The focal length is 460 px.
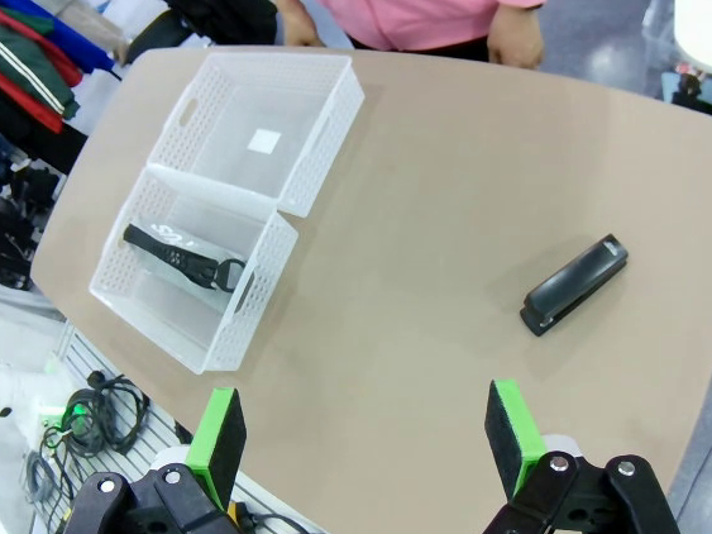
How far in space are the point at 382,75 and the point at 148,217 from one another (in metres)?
0.417

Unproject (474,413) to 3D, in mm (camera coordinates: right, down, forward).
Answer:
(118, 145, 430)

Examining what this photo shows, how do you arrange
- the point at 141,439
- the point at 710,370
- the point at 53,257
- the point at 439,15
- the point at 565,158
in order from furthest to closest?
the point at 53,257, the point at 141,439, the point at 439,15, the point at 565,158, the point at 710,370

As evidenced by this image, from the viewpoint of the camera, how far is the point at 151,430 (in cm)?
76.4

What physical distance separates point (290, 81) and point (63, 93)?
1.477 metres

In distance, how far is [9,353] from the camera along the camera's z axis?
164.4cm

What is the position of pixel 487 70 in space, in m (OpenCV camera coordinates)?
(0.170, -0.254, 0.539)

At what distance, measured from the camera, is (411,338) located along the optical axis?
18.92 inches

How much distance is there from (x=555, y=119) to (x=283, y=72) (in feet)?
1.269

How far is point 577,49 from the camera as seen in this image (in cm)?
147.5

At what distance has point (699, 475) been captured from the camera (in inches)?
37.63

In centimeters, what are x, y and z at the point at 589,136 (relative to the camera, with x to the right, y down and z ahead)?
(26.6, -14.9, 46.0)

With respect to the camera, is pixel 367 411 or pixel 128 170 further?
pixel 128 170

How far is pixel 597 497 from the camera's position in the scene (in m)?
0.084

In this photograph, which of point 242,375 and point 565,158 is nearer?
point 565,158

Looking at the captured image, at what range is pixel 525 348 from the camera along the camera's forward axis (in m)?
0.428

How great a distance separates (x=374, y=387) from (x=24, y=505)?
115.1cm

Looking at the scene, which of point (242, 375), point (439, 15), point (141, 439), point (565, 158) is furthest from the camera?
point (141, 439)

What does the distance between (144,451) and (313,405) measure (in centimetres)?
47.5

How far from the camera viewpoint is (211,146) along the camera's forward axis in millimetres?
706

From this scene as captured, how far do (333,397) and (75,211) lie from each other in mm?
723

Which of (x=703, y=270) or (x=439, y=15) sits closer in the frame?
(x=703, y=270)

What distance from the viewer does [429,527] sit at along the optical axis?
41.0cm
